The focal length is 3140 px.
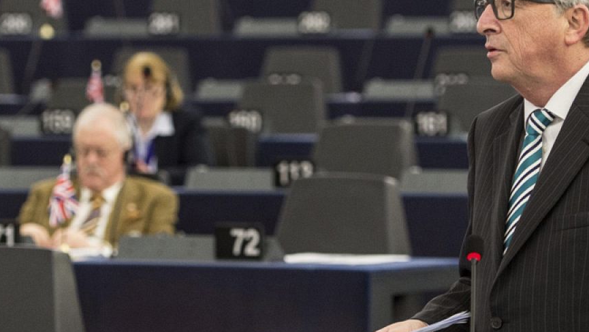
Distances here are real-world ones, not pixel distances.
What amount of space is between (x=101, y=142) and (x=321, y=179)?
0.81m

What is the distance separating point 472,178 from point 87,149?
208 inches

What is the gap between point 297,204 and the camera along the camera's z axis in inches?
377

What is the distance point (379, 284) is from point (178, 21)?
28.5 ft

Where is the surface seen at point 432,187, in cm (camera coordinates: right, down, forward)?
(44, 7, 1014)

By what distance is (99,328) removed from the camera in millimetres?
8414

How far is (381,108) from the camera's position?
1408 cm

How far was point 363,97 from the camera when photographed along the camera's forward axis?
14305mm

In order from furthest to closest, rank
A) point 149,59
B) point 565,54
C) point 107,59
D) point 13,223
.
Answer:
1. point 107,59
2. point 149,59
3. point 13,223
4. point 565,54

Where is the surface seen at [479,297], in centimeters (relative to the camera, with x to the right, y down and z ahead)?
(26, 19, 446)

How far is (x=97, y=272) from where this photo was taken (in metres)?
8.43

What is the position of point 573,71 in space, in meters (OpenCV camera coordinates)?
(0.38, -0.13, 4.34)

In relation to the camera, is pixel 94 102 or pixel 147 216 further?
pixel 94 102

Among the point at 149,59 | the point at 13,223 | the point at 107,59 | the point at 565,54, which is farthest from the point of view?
the point at 107,59

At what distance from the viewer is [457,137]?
1215cm

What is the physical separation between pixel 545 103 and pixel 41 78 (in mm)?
11970

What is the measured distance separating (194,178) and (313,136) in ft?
5.99

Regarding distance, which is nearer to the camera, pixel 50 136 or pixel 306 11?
pixel 50 136

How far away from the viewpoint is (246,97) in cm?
1400

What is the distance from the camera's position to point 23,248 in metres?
7.90

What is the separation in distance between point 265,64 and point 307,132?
1.50m

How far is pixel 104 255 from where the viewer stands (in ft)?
29.5

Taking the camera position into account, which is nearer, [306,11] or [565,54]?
[565,54]
